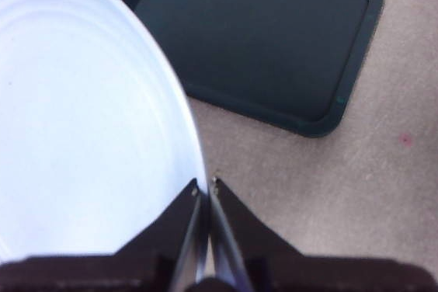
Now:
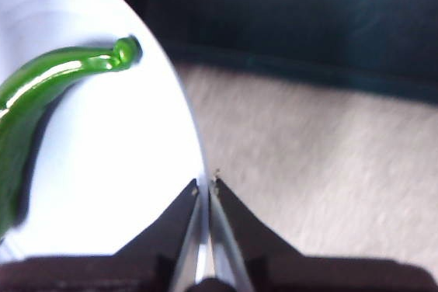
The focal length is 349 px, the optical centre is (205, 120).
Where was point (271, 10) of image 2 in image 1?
[210, 60]
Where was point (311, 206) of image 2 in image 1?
hidden
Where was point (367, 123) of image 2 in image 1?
[254, 136]
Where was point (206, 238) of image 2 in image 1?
moved
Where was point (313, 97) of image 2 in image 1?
[225, 116]
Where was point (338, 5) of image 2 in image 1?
[248, 66]
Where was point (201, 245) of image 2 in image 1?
moved
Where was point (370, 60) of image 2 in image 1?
[261, 99]
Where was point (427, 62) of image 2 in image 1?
[290, 106]
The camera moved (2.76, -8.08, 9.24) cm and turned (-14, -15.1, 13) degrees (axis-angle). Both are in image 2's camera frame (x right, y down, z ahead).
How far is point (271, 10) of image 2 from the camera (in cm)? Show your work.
In image 1: (210, 60)
Lens distortion: small
Corrected for the turn = (210, 60) rotated by (14, 15.1, -13) degrees = (282, -48)
Parallax in y = -48 - 10 = -58 px
Pixels from centre = -48 - 120 = -168 px
Depth = (focal length * move down - pixels from centre * move ahead) / parallax = (349 * (-8.08) - (-168) * 9.24) / (-58) = (-2819.92 - (-1552.32)) / (-58) = -1267.6 / (-58) = 21.9 cm
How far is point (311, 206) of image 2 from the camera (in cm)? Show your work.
In image 1: hidden, so can't triangulate
Estimated depth: about 21.1 cm
